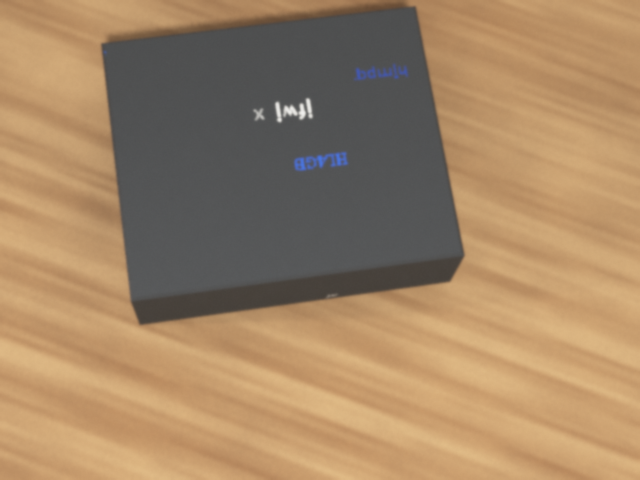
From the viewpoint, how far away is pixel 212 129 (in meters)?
0.329

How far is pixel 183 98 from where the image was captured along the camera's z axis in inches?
13.02

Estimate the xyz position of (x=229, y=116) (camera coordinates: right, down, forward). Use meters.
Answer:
(-0.024, -0.032, 0.330)

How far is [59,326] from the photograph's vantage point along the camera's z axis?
33.9 centimetres

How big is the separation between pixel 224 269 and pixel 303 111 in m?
0.048

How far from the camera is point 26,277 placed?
0.342 metres

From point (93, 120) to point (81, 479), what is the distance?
0.332ft

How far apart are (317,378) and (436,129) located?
0.074 metres

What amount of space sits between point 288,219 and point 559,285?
0.267 ft

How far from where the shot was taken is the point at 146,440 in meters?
0.331

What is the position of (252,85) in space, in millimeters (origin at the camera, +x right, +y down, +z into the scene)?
(-18, -41, 333)

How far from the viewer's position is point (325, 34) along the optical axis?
33.8 cm

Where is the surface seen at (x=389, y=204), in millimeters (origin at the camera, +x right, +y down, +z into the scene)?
(18, -9, 325)

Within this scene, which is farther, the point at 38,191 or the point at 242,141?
the point at 38,191

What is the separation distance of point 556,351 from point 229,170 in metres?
0.102

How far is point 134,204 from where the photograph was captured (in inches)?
12.65

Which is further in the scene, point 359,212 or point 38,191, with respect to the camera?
point 38,191

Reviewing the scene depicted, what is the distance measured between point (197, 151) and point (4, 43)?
77 millimetres

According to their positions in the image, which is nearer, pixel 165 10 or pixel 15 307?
pixel 15 307

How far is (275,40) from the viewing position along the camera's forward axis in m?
0.337

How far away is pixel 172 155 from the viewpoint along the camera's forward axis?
12.83 inches
